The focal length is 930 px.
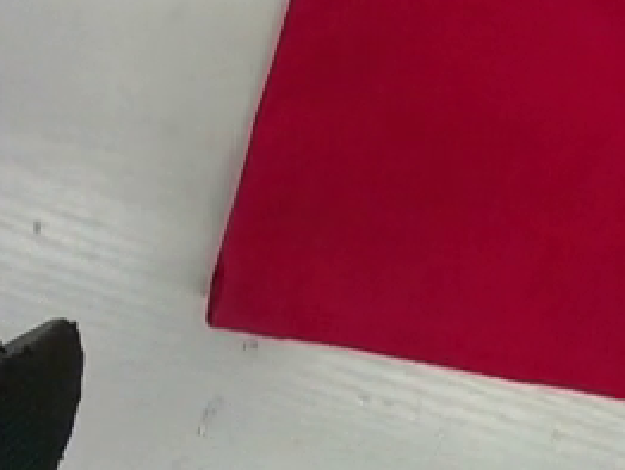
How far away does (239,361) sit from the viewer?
0.248 m

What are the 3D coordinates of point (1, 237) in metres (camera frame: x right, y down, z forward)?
(-0.077, 0.001, 0.240)

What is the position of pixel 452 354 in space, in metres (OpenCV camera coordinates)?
(0.038, 0.032, 0.249)

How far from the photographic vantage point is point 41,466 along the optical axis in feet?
0.455

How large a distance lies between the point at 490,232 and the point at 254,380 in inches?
2.90

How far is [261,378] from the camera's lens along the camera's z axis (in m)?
0.250

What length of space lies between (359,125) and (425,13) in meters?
0.032

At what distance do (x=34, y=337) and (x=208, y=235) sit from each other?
0.100 metres

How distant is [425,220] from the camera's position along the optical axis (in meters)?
0.240

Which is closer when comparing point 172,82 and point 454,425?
point 172,82

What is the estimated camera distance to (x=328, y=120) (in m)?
0.234

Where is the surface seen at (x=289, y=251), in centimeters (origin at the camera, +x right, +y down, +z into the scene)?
(-0.5, 0.4, 24.1)

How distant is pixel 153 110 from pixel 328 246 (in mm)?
55

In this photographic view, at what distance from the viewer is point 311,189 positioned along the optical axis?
238 mm

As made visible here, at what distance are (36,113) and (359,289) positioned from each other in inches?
3.58

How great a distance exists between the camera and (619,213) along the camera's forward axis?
241mm

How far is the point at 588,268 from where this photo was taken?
0.801ft

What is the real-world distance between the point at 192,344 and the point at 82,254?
0.119 feet

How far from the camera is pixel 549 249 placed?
24.3 centimetres
